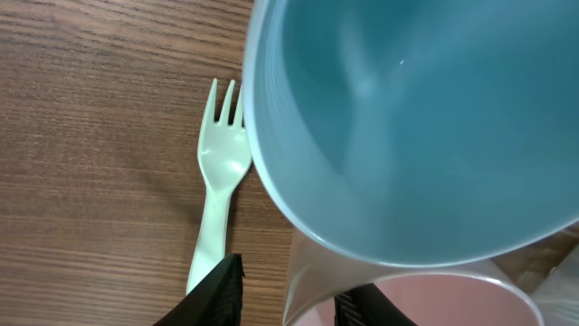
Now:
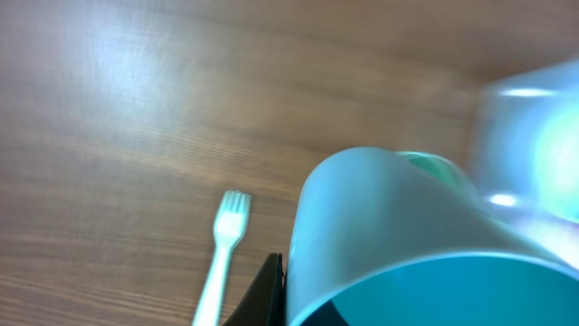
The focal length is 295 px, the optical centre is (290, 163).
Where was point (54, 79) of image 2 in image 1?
out of view
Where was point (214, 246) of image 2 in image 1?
[204, 187]
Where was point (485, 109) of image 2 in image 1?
out of view
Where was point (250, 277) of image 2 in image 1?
[269, 228]
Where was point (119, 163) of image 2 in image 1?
out of view
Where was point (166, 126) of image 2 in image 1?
out of view
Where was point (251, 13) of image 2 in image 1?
out of view
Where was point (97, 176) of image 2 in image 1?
out of view
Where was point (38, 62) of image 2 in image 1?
out of view
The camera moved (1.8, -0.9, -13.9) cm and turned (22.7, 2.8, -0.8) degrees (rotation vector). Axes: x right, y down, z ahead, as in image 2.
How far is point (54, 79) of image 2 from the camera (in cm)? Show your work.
In image 1: out of view, so can't triangulate
Estimated depth ≈ 23.6 cm
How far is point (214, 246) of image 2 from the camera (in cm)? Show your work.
In image 1: (204, 187)
Lens distortion: small
Corrected for the turn = (204, 187) rotated by (-22.7, -2.8, 0.8) degrees = (175, 316)
Disparity in y = 316 - 246 = 70 px
Pixels from centre = 316 - 163 = 153 px
Depth = (focal length × move down - pixels from centre × move ahead) / disparity = (295 × (-0.9) - 153 × (-13.9)) / 70 = (-265.5 - (-2126.7)) / 70 = 1861.2 / 70 = 26.6 cm
